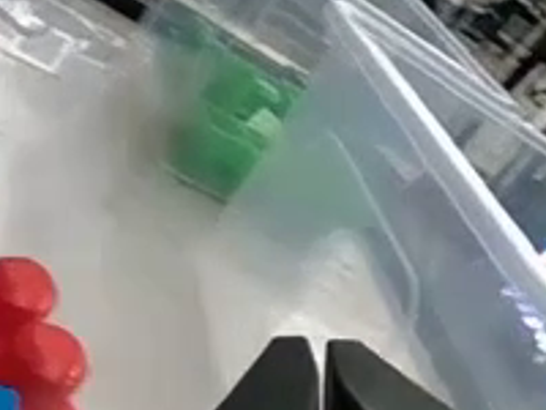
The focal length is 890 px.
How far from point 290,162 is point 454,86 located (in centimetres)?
10.5

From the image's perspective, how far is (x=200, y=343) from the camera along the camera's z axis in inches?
15.87

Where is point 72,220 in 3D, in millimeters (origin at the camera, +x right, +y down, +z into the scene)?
(-96, 7, 417)

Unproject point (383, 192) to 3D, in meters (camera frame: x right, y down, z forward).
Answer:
(0.041, -0.004, 0.333)

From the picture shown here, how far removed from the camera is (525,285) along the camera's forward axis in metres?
0.25

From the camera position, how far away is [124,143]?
1.746 ft

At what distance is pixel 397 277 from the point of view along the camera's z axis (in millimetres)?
310

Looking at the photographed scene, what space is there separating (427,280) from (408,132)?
0.06 meters

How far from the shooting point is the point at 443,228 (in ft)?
0.97

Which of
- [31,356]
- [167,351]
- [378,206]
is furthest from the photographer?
[167,351]

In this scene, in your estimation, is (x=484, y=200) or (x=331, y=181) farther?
(x=331, y=181)

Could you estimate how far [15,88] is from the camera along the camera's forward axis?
0.50 m

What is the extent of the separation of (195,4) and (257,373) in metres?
0.53

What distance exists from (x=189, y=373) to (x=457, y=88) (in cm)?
20.5

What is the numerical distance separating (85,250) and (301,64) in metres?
0.17

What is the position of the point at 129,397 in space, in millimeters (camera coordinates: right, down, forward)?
(-56, 75, 337)

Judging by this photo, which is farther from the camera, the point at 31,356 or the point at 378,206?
the point at 378,206

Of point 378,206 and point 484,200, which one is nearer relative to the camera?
point 484,200

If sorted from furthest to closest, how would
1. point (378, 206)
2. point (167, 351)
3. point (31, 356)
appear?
1. point (167, 351)
2. point (378, 206)
3. point (31, 356)

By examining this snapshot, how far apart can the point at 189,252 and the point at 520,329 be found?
245 mm

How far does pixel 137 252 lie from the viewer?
0.43m

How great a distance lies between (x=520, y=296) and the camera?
0.26m

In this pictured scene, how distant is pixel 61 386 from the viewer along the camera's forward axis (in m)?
0.27
